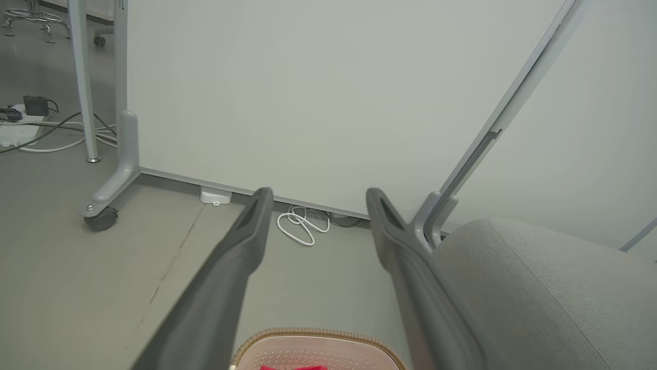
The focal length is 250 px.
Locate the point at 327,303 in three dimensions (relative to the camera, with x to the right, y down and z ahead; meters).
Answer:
(-0.003, 0.319, 0.632)

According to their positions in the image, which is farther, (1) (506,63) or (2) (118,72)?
(1) (506,63)

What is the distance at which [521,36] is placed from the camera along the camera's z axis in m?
0.610

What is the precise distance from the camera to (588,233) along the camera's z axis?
1.049m

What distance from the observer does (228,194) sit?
0.795 metres

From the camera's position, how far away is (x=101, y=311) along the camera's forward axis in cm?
45.0

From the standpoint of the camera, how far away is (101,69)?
1410 millimetres

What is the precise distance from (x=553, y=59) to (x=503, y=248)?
1.782 ft

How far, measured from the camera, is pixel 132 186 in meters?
0.726

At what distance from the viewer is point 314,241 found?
796mm

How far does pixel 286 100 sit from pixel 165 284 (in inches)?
20.01

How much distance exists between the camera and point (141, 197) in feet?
2.307

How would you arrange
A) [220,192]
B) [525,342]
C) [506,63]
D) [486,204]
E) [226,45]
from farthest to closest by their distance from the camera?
[486,204]
[220,192]
[506,63]
[226,45]
[525,342]

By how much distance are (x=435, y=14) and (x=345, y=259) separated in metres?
0.694

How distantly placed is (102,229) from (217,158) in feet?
1.042

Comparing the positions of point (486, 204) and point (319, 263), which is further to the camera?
point (486, 204)

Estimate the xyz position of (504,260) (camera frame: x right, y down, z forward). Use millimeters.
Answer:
(353, 165, 489)

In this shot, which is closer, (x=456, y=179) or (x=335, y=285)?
(x=335, y=285)

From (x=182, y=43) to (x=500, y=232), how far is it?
826mm

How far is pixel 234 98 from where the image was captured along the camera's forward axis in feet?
2.047

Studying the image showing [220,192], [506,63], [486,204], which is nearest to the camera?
[506,63]

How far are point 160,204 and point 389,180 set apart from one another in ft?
2.269

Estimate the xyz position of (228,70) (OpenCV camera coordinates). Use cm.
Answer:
(-23.8, -25.8, 58.6)
